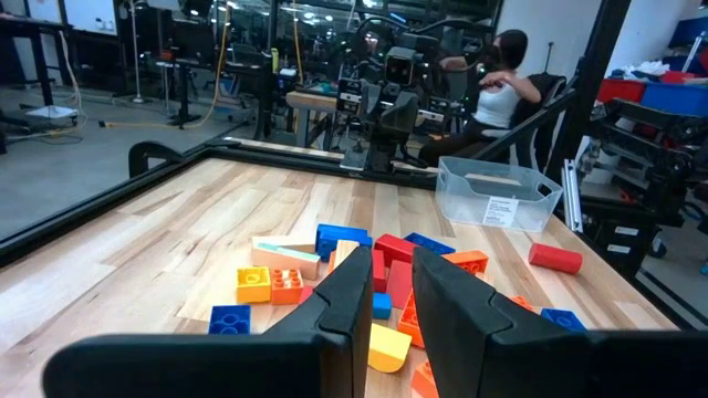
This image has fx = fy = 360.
[request] Scanning the image right to left, which of the blue brick near (382, 297) or the yellow cube near (251, 276) would the arm reach last?
[reply] the yellow cube
[request] Stitching this image onto the left end of a panorama, would the small red block near (556, 259) sit nearer the stitch line than the far edge?
[reply] yes
[request] Which half of the photo should I crop off to remove the small red block near (556, 259), left or right?
[reply] right
[request] Would it be a mistake to describe the yellow cube near (251, 276) as being to the left of the blue brick near (382, 297) in this photo?
[reply] no
